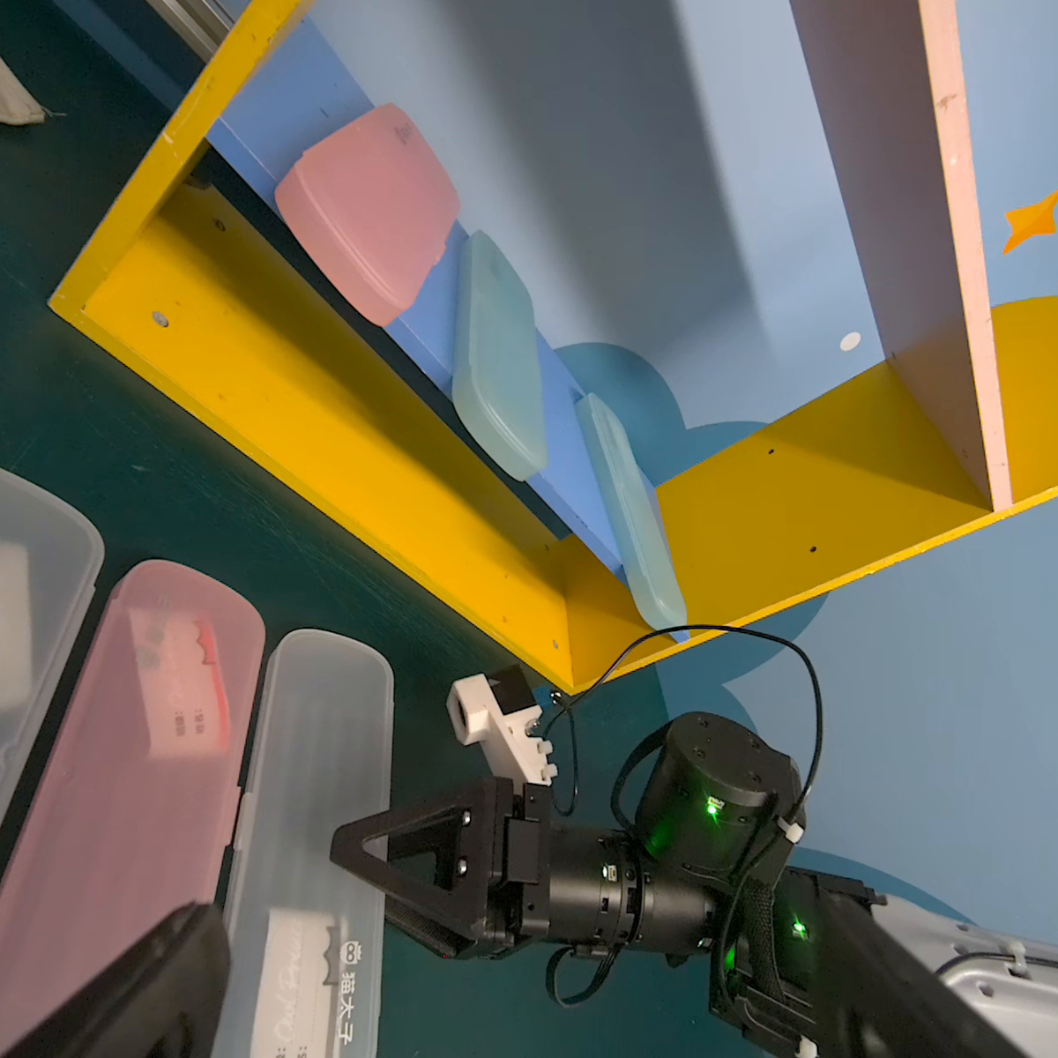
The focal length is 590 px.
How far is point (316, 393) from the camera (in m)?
0.449
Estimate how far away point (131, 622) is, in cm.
27.5
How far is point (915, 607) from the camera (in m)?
0.777
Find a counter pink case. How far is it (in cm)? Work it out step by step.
Pixel: (135, 806)
Edge pixels: (34, 801), (218, 871)
Size in the image = √((218 - 34)² + (871 - 801)²) = 197 px
Physical size ≈ 7.8 cm
Depth = focal length · physical size / size in the image = 590 · 7.8 / 197 = 23.4 cm
